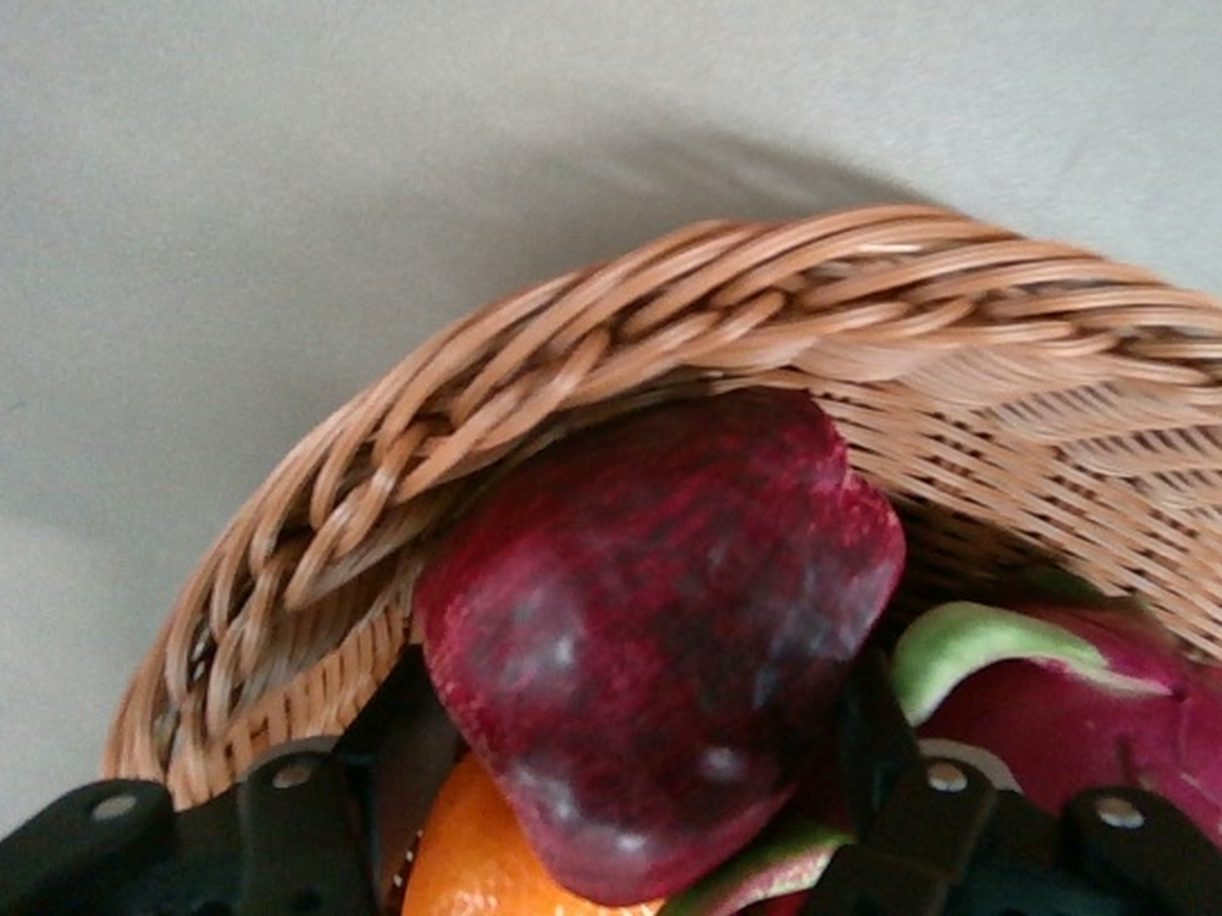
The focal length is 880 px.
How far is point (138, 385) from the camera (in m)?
0.179
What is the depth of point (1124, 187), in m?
0.194
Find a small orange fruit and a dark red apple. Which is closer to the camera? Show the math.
Small orange fruit: at (478, 869), depth ≈ 15.8 cm
Dark red apple: at (658, 624), depth ≈ 12.3 cm
Compare the depths: 12.3 < 15.8
Closer to the camera: dark red apple
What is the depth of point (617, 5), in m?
0.166
